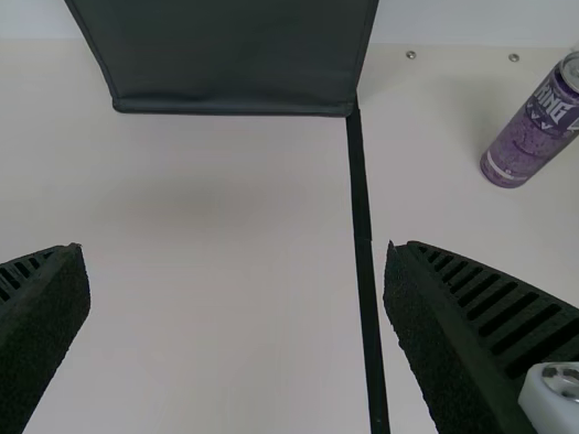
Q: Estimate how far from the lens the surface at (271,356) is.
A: 16.4 in
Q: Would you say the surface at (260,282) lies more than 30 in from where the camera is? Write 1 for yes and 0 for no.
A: 0
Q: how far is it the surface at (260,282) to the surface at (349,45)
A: 10.4 in
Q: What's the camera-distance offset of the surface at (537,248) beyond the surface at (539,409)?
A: 16.7 in
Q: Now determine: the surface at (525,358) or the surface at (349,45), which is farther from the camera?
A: The surface at (349,45)
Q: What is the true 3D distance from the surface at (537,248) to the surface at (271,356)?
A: 12.3 in
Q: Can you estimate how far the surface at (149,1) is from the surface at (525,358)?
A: 17.2 in
